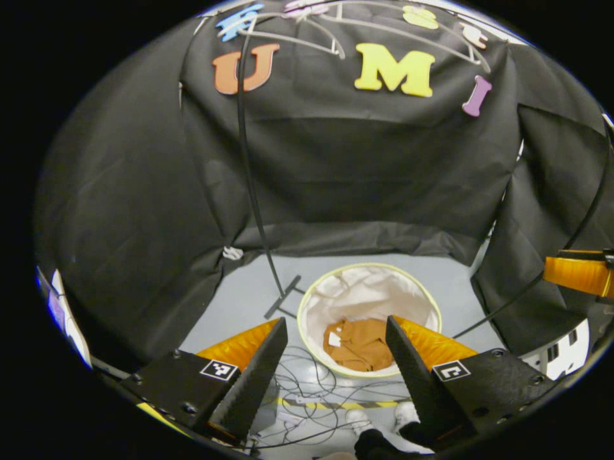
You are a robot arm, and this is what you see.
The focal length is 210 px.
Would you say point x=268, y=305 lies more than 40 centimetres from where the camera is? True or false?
True
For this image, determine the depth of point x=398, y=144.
73.6 centimetres
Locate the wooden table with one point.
No wooden table in view
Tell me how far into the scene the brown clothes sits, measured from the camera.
57.9 centimetres
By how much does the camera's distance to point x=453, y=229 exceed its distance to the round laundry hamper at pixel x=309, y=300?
46.2 centimetres
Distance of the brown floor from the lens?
Not in view
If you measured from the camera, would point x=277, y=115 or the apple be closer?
Not in this picture
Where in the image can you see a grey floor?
x=239, y=300
